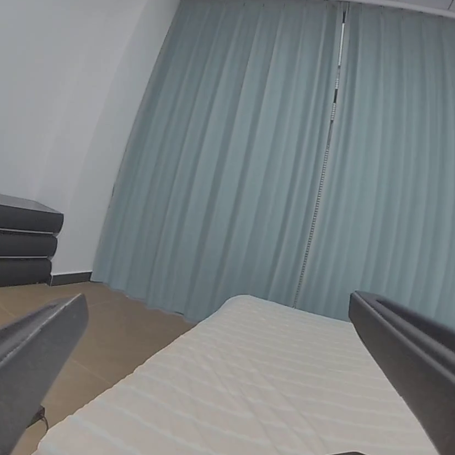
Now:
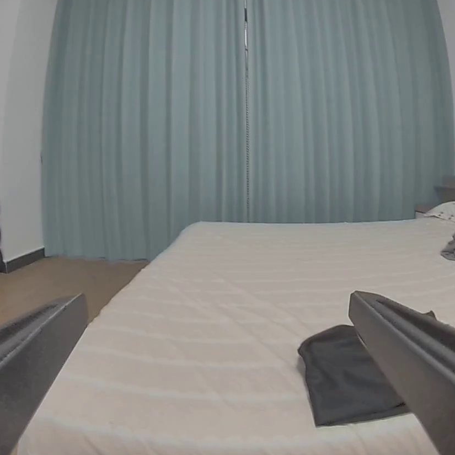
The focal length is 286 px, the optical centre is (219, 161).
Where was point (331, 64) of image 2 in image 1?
[412, 161]
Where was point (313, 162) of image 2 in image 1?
[375, 258]
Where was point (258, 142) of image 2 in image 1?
[324, 227]
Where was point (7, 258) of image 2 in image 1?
[54, 272]
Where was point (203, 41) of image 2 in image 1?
[289, 115]
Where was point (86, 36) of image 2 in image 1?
[181, 87]
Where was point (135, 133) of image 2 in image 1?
[206, 190]
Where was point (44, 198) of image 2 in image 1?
[105, 226]
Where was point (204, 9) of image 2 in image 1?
[296, 84]
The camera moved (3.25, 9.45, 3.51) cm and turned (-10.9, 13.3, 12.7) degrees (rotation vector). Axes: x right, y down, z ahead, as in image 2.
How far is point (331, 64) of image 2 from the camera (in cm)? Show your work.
Same point in image 1: (412, 161)
Lens distortion: too large to triangulate
Depth: about 196.8 cm
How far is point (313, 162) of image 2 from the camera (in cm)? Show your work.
Same point in image 1: (375, 258)
Lens distortion: too large to triangulate
Depth: about 196.9 cm
